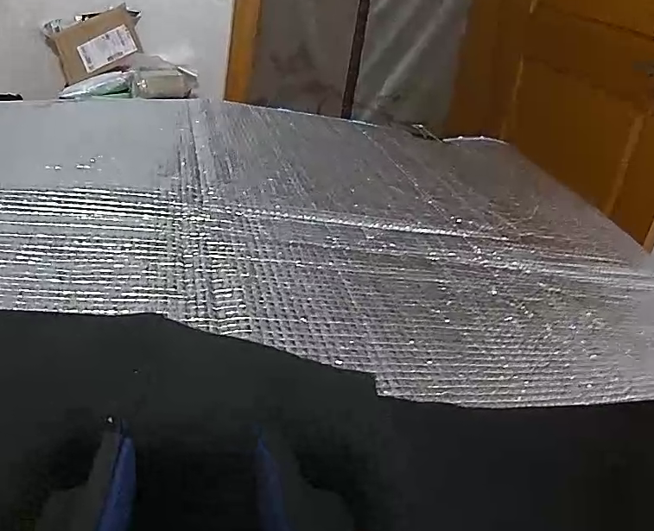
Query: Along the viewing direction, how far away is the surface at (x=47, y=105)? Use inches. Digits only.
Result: 20.4
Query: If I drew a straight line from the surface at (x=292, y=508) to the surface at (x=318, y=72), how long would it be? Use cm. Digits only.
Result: 173.6
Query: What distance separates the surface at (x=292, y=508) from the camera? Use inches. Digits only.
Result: 3.4
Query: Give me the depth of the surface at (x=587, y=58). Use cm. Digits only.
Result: 112.2
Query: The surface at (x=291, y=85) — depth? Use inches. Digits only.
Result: 66.0
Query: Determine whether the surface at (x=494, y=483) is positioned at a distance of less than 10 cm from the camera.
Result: no
